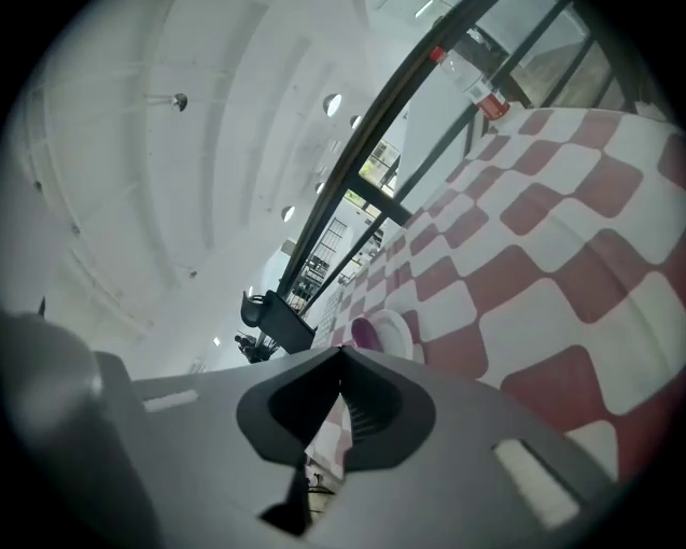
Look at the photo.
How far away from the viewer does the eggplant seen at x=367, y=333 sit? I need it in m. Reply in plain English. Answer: The estimated depth of the eggplant seen at x=367, y=333 from the camera is 0.320 meters.
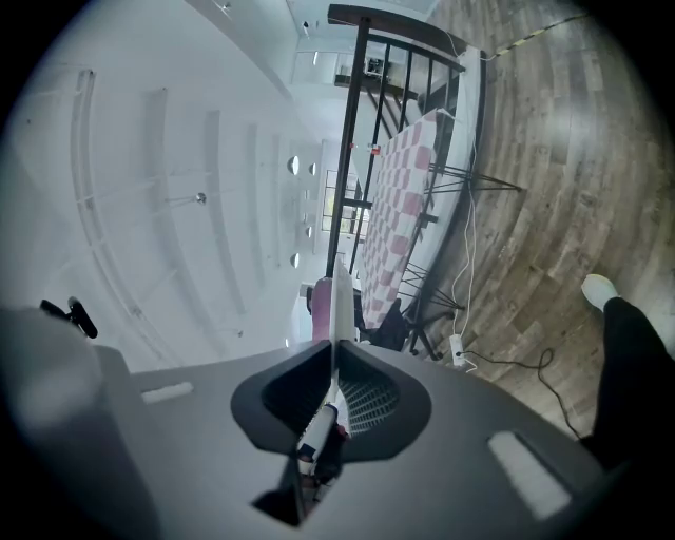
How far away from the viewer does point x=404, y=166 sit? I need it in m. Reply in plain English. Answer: The estimated depth of point x=404, y=166 from the camera is 0.614 meters.
